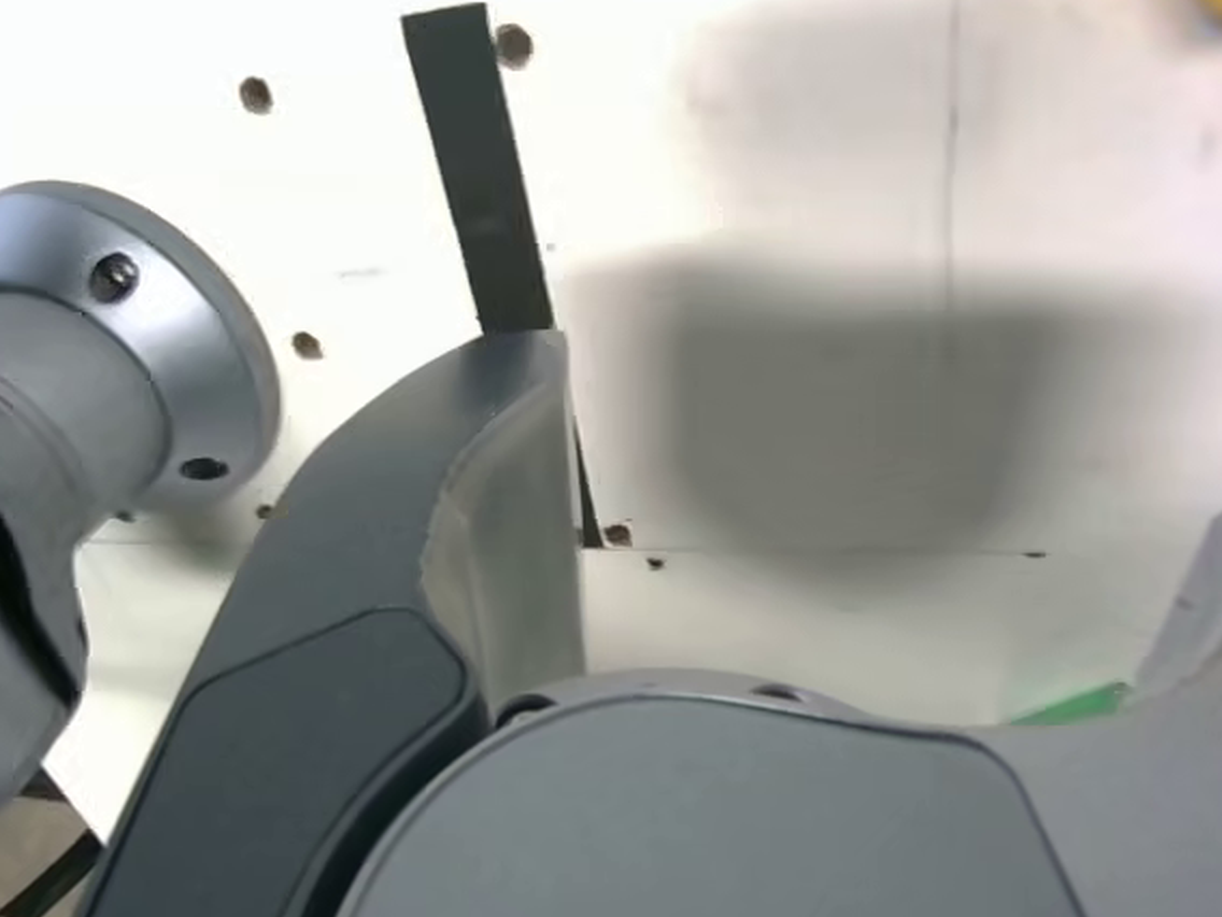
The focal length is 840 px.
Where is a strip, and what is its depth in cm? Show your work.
Pixel: (480, 171)
Endpoints: (441, 180), (517, 163)
Span in pixels = √((517 - 441)² + (180 - 163)²) = 78 px
Actual span ≈ 1.9 cm
Depth = focal length × actual span / span in pixels = 840 × 1.9 / 78 = 20.5 cm
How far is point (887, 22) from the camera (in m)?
0.162
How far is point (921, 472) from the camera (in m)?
0.213
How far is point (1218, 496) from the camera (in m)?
0.199
